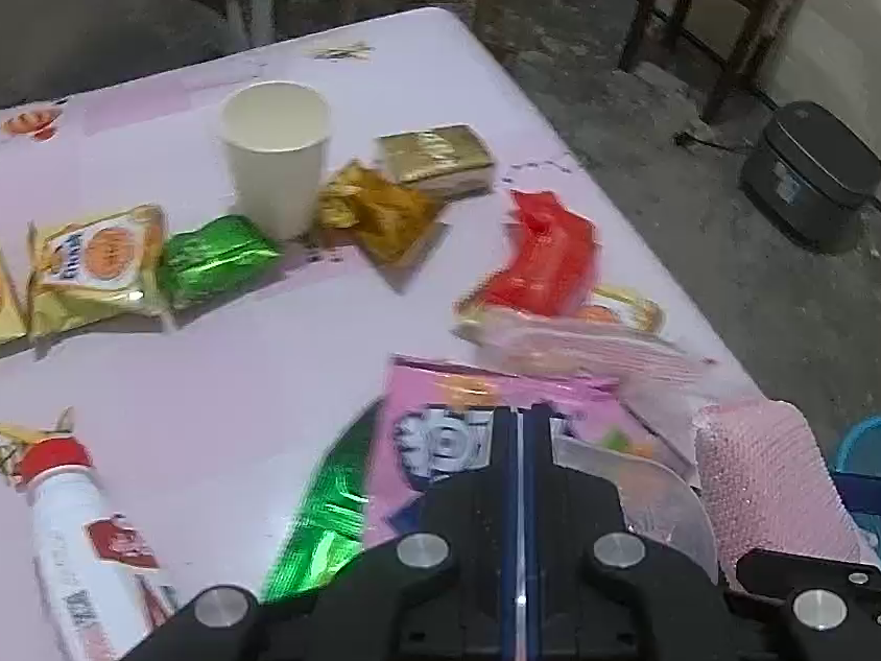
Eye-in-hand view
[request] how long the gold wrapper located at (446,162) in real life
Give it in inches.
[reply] 3.0 in.
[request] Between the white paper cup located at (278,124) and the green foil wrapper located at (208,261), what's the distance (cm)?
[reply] 9.3 cm.
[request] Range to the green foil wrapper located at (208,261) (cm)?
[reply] 33.9 cm.
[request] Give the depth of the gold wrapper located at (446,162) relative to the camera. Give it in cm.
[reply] 43.4 cm.
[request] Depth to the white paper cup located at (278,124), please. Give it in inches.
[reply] 14.4 in.
